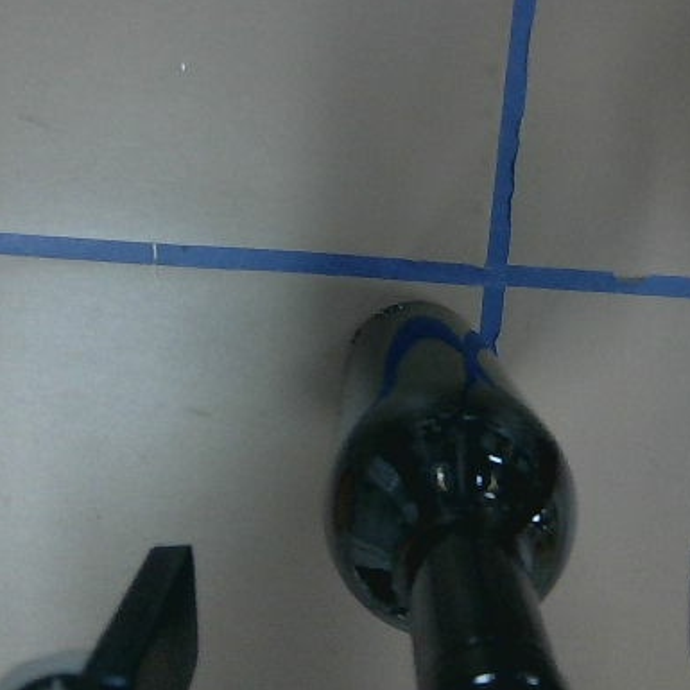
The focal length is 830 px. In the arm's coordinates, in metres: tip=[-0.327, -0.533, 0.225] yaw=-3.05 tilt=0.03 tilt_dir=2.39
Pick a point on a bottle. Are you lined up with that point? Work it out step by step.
Bottle: pixel (450, 513)
Going straight down, the gripper lands at: (417, 460)
Error right in the picture ≈ 0.007 m
Error up in the picture ≈ -0.010 m
Picture right, in the arm's axes = (cos(yaw), sin(yaw)) = (cos(-3.05), sin(-3.05)) = (-0.996, -0.091)
Picture up, in the arm's axes = (-sin(yaw), cos(yaw)) = (0.091, -0.996)
Move = error right × picture right + error up × picture up = 0.007 × (-0.996, -0.091) + (-0.010) × (0.091, -0.996) = (-0.008, 0.009) m
Goal = tip + move = (-0.327, -0.533) + (-0.008, 0.009) = (-0.335, -0.524) m
Length of the move = √((-0.008)² + 0.009²) = 0.012 m
Lined up (within 0.02 m)? 0.012 < 0.02, so yes
